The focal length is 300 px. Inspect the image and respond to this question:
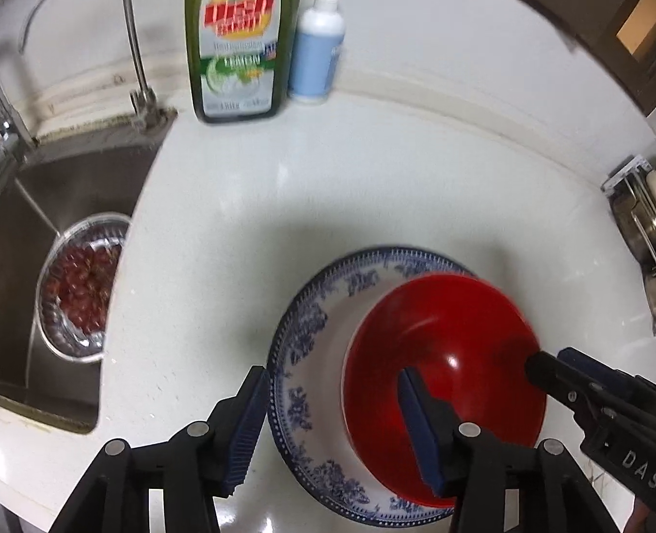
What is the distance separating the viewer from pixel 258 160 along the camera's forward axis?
0.292 m

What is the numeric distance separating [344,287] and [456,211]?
0.593 feet

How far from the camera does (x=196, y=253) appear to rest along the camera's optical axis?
23.4cm

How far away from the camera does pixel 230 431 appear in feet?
0.236

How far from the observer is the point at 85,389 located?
0.288 metres

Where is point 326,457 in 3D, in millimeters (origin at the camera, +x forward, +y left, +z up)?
(163, 2, -122)

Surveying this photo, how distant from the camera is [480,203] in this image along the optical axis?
0.328 metres

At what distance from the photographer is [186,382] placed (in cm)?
18.7

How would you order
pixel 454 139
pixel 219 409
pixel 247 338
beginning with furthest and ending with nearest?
1. pixel 454 139
2. pixel 247 338
3. pixel 219 409

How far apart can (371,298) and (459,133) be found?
337mm

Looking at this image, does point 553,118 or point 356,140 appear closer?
point 356,140

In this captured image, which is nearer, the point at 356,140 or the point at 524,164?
the point at 356,140

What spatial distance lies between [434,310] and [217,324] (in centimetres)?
15.4

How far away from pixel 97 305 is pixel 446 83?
0.597 metres

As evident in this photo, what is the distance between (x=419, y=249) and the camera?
243 millimetres

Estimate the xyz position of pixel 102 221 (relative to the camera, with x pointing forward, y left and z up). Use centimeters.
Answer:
(38.6, 37.1, 8.5)

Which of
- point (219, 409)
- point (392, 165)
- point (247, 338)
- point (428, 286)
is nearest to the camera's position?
point (219, 409)

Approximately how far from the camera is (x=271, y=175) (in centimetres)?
28.5

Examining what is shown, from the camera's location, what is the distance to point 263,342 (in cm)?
21.2

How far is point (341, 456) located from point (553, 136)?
0.627 meters

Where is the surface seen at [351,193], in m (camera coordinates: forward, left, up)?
(0.291, -0.023, 0.073)

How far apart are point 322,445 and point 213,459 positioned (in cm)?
12.6

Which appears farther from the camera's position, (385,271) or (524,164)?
(524,164)
